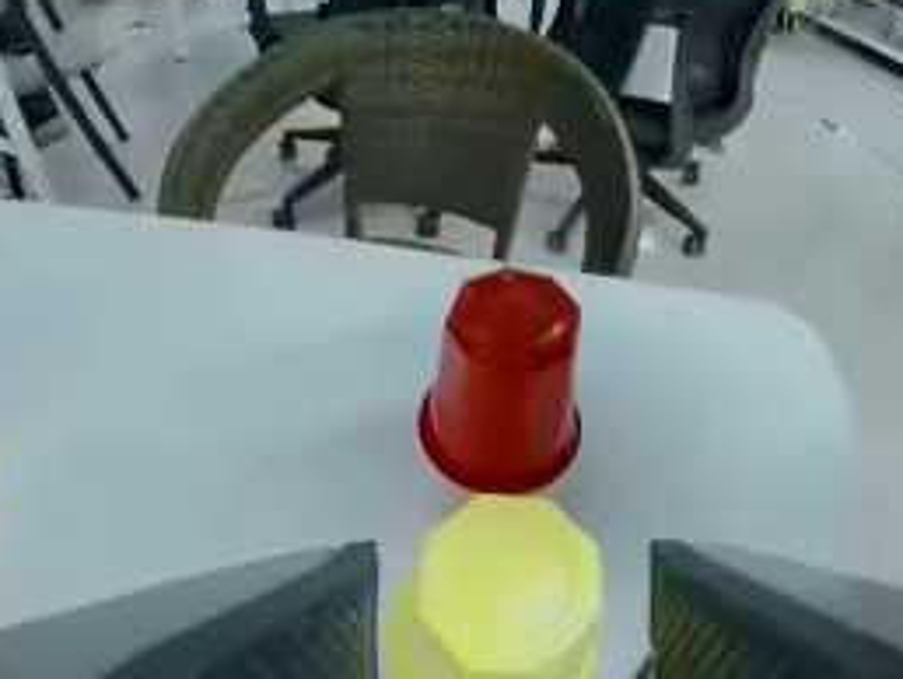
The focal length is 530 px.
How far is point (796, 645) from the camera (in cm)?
6.6
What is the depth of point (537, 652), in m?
0.112
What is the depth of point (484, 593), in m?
0.119
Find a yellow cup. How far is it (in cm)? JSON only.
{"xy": [498, 621], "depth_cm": 11.5}
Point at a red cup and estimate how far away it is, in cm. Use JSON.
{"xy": [498, 421], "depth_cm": 18.6}
